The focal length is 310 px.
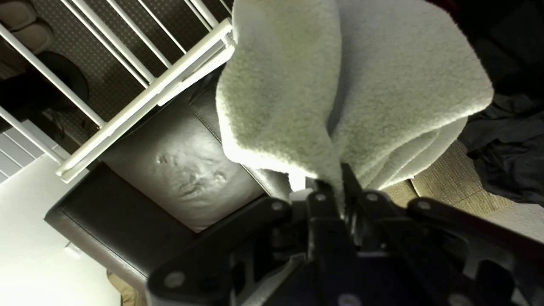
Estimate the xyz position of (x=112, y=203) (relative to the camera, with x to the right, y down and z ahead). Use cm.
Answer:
(-61.2, 19.0, 118.0)

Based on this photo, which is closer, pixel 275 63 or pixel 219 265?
pixel 219 265

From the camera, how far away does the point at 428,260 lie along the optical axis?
0.277 ft

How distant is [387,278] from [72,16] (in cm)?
166.3

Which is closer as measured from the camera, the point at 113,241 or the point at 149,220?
the point at 113,241

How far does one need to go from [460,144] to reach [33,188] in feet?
5.15

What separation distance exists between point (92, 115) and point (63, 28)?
1.25m

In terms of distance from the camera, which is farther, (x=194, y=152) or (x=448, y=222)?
(x=194, y=152)

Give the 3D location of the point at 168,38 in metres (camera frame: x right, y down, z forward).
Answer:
(-0.460, -0.500, 1.357)

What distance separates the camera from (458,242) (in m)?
0.12

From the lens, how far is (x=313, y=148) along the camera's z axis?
0.476 feet

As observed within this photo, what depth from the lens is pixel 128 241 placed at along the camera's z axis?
1162mm

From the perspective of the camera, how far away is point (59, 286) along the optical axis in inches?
48.20

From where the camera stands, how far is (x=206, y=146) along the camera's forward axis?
111.4cm

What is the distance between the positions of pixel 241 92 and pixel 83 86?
1608 mm

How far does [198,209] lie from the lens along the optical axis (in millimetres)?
1301

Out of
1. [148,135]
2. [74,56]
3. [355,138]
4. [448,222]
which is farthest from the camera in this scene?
[74,56]

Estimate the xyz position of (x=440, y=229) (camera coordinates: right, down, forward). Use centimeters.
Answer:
(6.0, 2.7, 11.3)

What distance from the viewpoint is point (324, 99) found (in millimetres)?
156

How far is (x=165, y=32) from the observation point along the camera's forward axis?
4.406 feet

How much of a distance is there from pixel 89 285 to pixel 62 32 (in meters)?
1.11

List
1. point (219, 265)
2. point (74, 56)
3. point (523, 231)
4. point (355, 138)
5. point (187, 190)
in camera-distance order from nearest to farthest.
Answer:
1. point (219, 265)
2. point (355, 138)
3. point (523, 231)
4. point (187, 190)
5. point (74, 56)

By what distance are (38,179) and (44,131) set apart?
0.27 meters
